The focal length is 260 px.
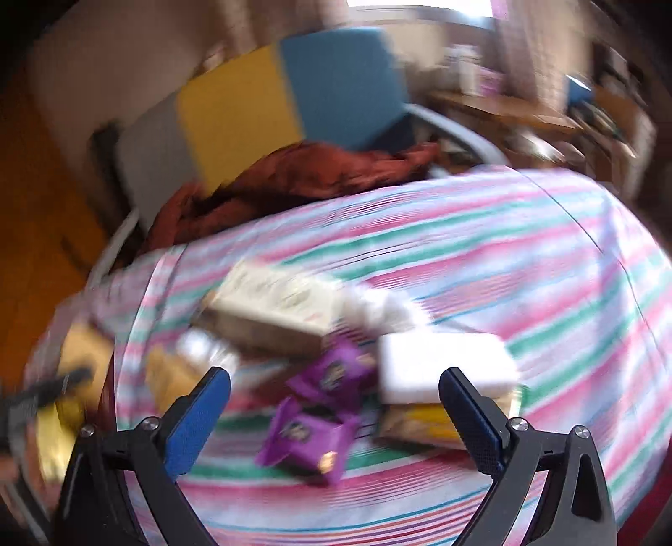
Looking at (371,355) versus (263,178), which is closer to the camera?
(371,355)

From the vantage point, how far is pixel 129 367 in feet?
0.870

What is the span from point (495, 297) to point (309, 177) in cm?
38.5

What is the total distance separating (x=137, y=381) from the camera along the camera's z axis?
0.821ft

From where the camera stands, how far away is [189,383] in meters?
0.176

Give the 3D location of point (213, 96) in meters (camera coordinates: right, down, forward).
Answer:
(-0.409, -0.667, 0.608)

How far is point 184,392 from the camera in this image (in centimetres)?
17.1

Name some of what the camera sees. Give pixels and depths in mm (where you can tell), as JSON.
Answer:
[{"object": "beige carton", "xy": [273, 306], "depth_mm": 193}, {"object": "white block", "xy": [444, 365]}]

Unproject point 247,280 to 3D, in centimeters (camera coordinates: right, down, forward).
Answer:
(-7.2, -1.1, 20.5)

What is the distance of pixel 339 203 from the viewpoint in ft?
1.203

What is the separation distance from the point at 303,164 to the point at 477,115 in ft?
2.017

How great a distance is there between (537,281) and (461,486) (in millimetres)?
214

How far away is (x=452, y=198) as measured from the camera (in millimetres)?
323

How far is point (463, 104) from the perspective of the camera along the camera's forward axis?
2.018 feet

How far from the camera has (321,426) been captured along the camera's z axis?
6.28 inches

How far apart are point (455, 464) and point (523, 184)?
422mm

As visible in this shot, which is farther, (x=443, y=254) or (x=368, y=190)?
(x=368, y=190)

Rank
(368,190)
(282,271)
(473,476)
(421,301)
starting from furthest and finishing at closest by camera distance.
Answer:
1. (368,190)
2. (421,301)
3. (282,271)
4. (473,476)
